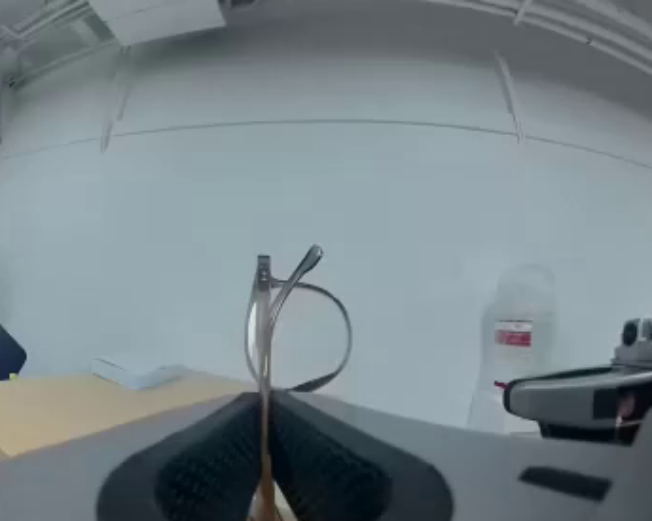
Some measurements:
real distance the spot at pixel x=440, y=207 to the spot at pixel x=103, y=302 (feet): 6
the spot at pixel x=397, y=211 distance from viewpoint (feet): 5
the spot at pixel x=440, y=207 range from camera (feet): 5
depth to the spot at pixel x=103, y=302 (feet): 4
the spot at pixel x=182, y=324 z-depth (feet): 4
line length the spot at pixel x=71, y=33 to the spot at pixel x=110, y=177 (feet): 5
the spot at pixel x=110, y=177 depth (feet): 5
camera range to the spot at pixel x=71, y=33 (feet): 5
